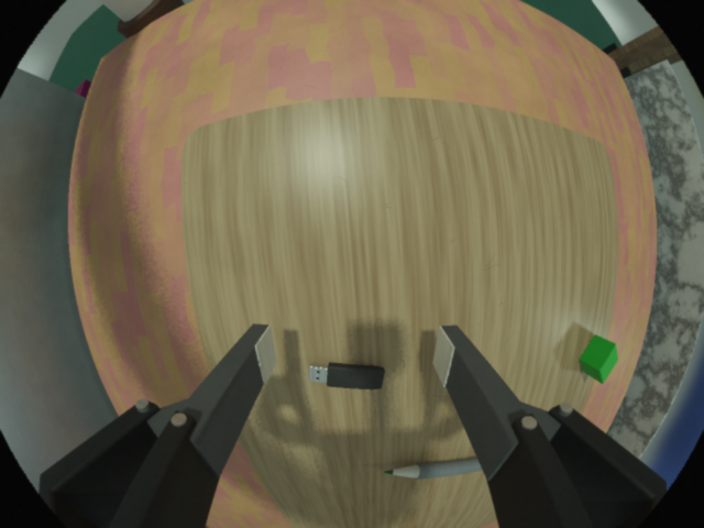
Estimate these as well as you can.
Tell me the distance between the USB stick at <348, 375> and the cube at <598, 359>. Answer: ~25.3 cm
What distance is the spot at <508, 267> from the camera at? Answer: ~14.8 cm
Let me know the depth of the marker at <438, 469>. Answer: ~15.6 cm
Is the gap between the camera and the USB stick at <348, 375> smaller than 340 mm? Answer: yes
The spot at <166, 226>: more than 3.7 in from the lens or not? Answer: yes
